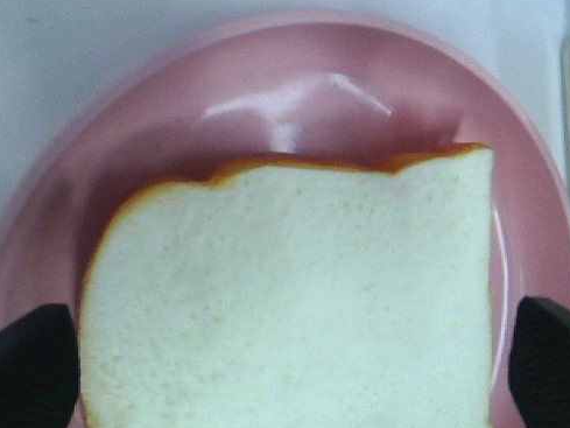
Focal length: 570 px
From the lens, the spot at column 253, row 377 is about 167 millimeters away.
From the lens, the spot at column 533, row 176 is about 203 millimeters away.
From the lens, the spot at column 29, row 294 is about 149 millimeters away.
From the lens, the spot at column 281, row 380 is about 170 millimeters away.
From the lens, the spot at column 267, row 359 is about 167 millimeters away.
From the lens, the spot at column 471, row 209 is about 183 millimeters away.
